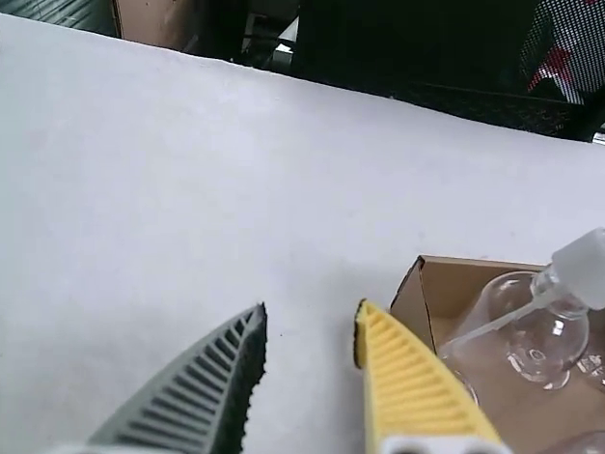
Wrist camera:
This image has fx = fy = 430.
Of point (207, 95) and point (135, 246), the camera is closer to point (135, 246).
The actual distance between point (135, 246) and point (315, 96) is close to 0.21 m.
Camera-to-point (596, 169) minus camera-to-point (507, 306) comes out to 0.21 m.
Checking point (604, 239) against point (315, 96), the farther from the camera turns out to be point (315, 96).
